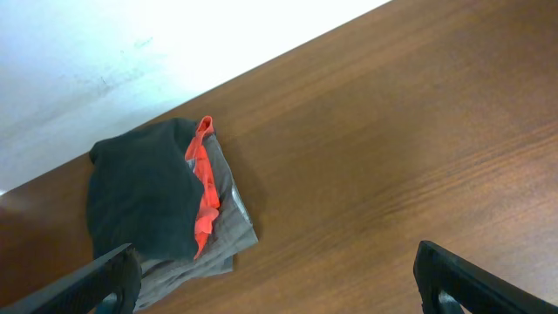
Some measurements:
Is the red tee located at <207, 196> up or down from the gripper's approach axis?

Down.

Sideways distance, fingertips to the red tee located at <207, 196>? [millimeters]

Left: 120 mm.

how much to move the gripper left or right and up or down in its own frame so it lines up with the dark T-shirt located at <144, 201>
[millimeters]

Left: 203 mm, down: 173 mm.

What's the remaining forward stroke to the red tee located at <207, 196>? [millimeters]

322 mm.

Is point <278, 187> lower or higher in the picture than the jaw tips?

Higher.

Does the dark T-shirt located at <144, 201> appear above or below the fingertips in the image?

Above.

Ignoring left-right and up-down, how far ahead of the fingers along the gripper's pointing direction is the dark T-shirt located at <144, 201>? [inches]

11.0 in.

